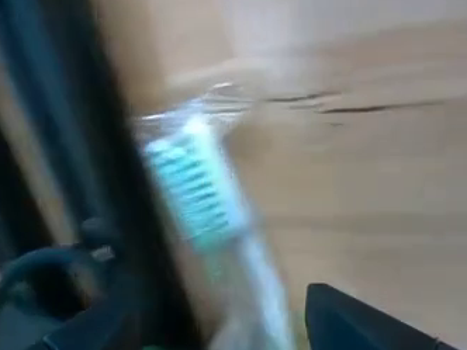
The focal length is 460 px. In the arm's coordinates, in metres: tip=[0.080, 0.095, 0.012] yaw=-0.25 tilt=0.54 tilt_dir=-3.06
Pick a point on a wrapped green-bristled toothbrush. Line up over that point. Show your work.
Wrapped green-bristled toothbrush: at (197, 184)
Going straight down, the gripper lands at: (262, 254)
Offset right in the picture: about -0.021 m
Offset up in the picture: about 0.018 m
Picture right, in the arm's axes = (cos(yaw), sin(yaw)) = (cos(-0.25), sin(-0.25)) = (0.969, -0.247)
Picture up, in the arm's axes = (-sin(yaw), cos(yaw)) = (0.247, 0.969)
Move = offset right * picture right + offset up * picture up = -0.021 * (0.969, -0.247) + 0.018 * (0.247, 0.969) = (-0.016, 0.023) m
New position = tip + move = (0.080, 0.095) + (-0.016, 0.023) = (0.064, 0.118) m
Length of the move = sqrt((-0.016)^2 + 0.023^2) = 0.028 m
Lined up before moving (within 0.02 m)? 0.028 >= 0.02, so no
